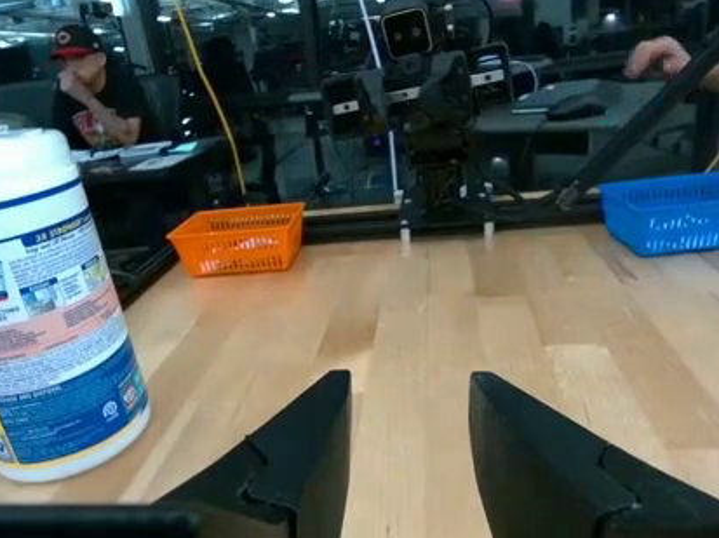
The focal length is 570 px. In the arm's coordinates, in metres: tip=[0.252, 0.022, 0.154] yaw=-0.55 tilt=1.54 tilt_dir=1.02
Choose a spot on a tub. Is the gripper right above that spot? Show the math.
Tub: pixel (7, 295)
Going straight down, the gripper lands: below the image
Error right in the image ≈ -0.216 m
Error up in the image ≈ 0.201 m
Image right, in the arm's axes = (cos(yaw), sin(yaw)) = (cos(-0.55), sin(-0.55)) = (0.853, -0.523)
Image up, in the arm's axes = (-sin(yaw), cos(yaw)) = (0.523, 0.853)
Move = error right × image right + error up × image up = -0.216 × (0.853, -0.523) + 0.201 × (0.523, 0.853) = (-0.079, 0.284) m
Goal = tip + move = (0.252, 0.022) + (-0.079, 0.284) = (0.173, 0.306) m
Length of the move = √((-0.079)² + 0.284²) = 0.295 m
Lined up (within 0.02 m)? 0.295 ≥ 0.02, so no
